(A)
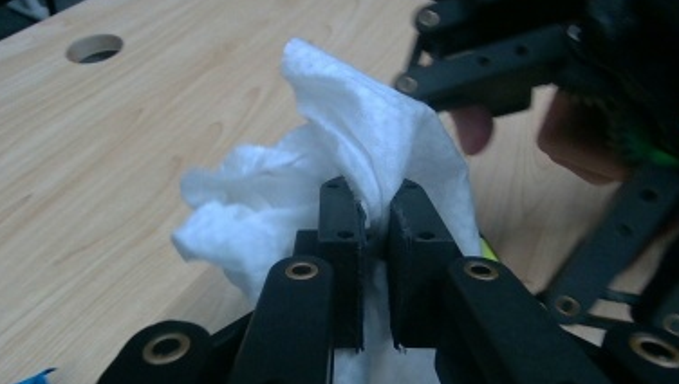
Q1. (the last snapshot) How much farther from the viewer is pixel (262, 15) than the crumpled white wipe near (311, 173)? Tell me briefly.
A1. Relative to the crumpled white wipe near (311, 173), pixel (262, 15) is further back by 0.291m.

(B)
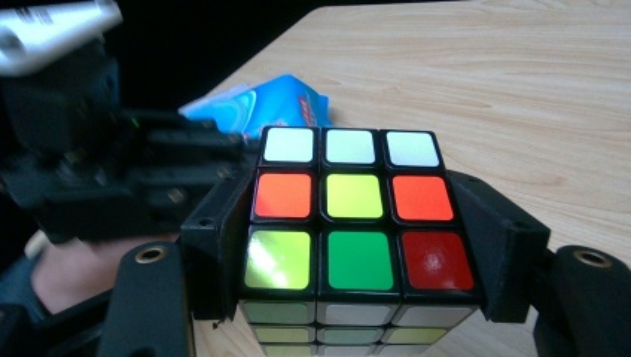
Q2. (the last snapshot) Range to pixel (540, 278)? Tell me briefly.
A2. Pixel (540, 278) appears at a camera distance of 0.065m.

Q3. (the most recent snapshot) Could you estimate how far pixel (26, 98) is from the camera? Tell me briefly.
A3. Measured from the camera, pixel (26, 98) is 0.112m away.

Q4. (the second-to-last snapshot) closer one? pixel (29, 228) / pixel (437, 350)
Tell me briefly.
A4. In the comparison between pixel (29, 228) and pixel (437, 350), the closer to the camera is pixel (437, 350).

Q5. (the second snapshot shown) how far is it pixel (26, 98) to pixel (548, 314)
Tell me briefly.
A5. The segment joining pixel (26, 98) and pixel (548, 314) has a length of 0.164m.

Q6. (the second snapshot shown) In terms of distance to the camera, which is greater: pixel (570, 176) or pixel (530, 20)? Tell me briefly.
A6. Of the pair pixel (570, 176) and pixel (530, 20), the one farther out is pixel (530, 20).

